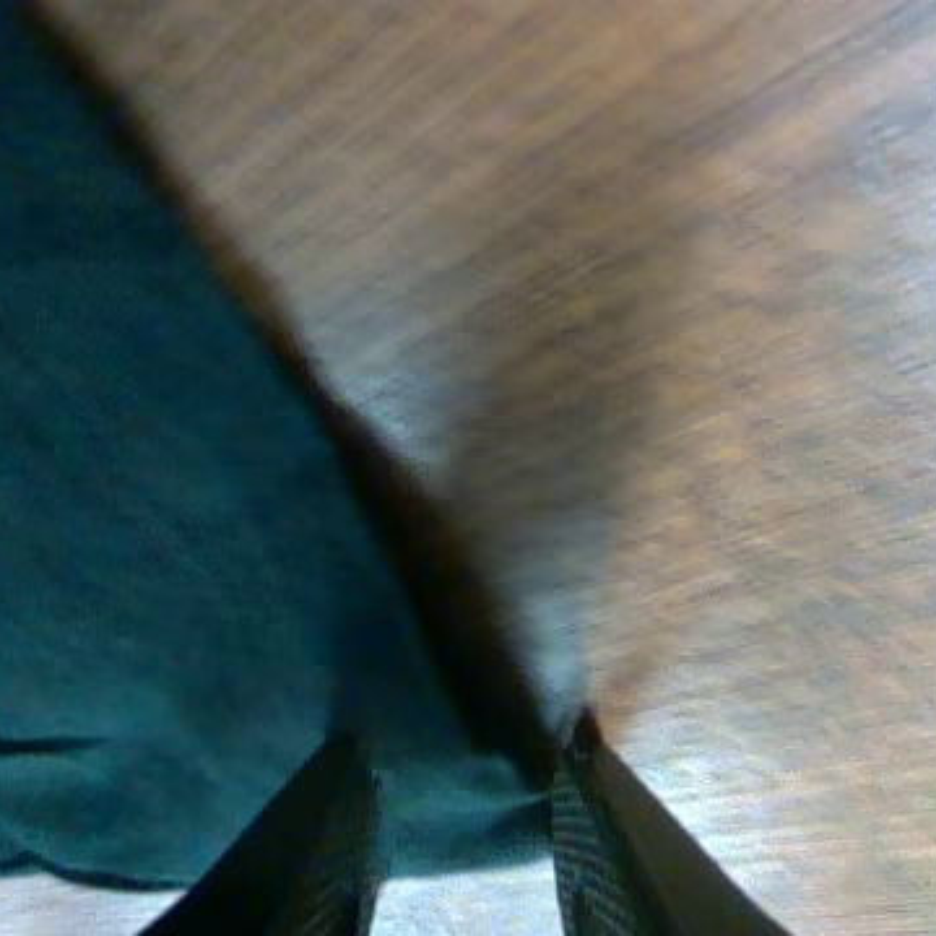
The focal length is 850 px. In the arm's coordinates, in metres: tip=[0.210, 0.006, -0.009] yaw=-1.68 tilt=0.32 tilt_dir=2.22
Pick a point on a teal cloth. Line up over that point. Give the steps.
Teal cloth: at (22, 607)
Spot straight below the gripper: (464, 764)
Error right in the image ≈ -0.056 m
Error up in the image ≈ 0.009 m
Image right, in the arm's axes = (cos(yaw), sin(yaw)) = (cos(-1.68), sin(-1.68)) = (-0.109, -0.994)
Image up, in the arm's axes = (-sin(yaw), cos(yaw)) = (0.994, -0.109)
Move = error right * image right + error up * image up = -0.056 * (-0.109, -0.994) + 0.009 * (0.994, -0.109) = (0.015, 0.055) m
New position = tip + move = (0.210, 0.006) + (0.015, 0.055) = (0.225, 0.061) m
Length of the move = sqrt(0.015^2 + 0.055^2) = 0.057 m
Already lined up (within 0.02 m)? 0.057 >= 0.02, so no
